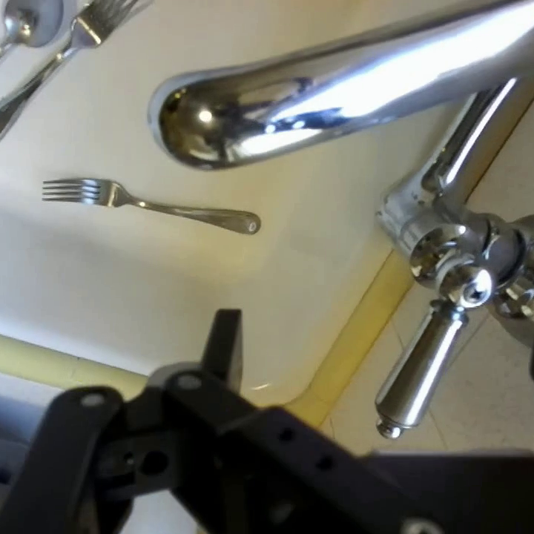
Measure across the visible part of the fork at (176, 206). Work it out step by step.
True span ≈ 21.8 cm
Edges: (42, 184), (260, 221)
Span in pixels = sqrt((260 - 42)^2 + (221 - 184)^2) = 221 px
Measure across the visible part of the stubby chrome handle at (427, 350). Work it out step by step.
True span ≈ 7.7 cm
Edges: (383, 435), (475, 260)
Span in pixels = sqrt((475 - 383)^2 + (435 - 260)^2) = 198 px
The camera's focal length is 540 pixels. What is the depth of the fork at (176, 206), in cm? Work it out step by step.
Distance = focal length * true span / span in pixels = 540 * 21.8 / 221 = 53.3 cm
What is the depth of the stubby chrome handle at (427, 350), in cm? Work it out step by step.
Distance = focal length * true span / span in pixels = 540 * 7.7 / 198 = 21.0 cm
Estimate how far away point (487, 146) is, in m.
0.37
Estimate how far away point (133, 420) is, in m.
0.11
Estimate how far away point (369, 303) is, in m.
0.44
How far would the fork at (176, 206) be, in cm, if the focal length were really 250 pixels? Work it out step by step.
Distance = focal length * true span / span in pixels = 250 * 21.8 / 221 = 24.7 cm
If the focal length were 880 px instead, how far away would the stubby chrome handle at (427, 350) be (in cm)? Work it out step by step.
Distance = focal length * true span / span in pixels = 880 * 7.7 / 198 = 34.2 cm
